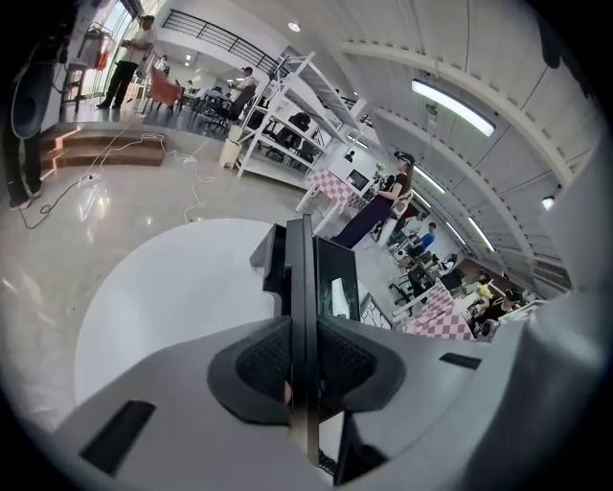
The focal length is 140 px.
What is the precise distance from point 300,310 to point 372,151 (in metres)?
6.140

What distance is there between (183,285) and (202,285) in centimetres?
2.2

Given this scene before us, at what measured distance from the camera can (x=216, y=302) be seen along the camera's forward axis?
0.149 metres

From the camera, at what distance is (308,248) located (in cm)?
10.6

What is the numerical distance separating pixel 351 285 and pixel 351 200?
173.8cm

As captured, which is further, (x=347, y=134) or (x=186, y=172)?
(x=347, y=134)

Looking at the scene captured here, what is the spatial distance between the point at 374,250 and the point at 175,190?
12.351 ft

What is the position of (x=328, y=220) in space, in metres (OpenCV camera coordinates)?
(0.342, -0.348, 1.802)

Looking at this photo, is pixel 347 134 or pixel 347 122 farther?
pixel 347 134

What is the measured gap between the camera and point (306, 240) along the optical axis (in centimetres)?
10.8

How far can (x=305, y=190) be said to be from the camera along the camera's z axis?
3.321 metres

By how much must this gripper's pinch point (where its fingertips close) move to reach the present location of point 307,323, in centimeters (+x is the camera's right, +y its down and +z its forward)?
(-0.4, -0.3, -2.2)

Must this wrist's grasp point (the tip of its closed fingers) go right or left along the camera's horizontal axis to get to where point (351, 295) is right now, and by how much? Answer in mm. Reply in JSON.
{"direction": "right", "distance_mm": 52}

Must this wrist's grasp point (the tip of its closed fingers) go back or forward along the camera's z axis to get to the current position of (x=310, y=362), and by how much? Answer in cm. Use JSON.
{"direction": "back", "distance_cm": 3.1}

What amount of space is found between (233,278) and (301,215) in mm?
2072

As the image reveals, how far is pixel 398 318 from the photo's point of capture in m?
1.567

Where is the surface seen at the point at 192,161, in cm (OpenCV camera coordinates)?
(-141.6, -111.6, 144.6)

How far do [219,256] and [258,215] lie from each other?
1.428 m

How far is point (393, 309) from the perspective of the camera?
1819 millimetres

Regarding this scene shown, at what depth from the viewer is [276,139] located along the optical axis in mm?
2576

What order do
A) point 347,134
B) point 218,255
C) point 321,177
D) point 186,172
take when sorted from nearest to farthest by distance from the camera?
1. point 218,255
2. point 186,172
3. point 321,177
4. point 347,134

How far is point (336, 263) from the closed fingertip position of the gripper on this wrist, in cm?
7.1

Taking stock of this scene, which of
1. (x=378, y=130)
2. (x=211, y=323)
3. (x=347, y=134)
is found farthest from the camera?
(x=378, y=130)

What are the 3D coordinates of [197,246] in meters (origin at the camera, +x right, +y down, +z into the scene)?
(-0.142, -0.001, 0.174)

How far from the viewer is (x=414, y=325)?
0.957 m

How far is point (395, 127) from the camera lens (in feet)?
8.657

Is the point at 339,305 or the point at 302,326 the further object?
the point at 339,305
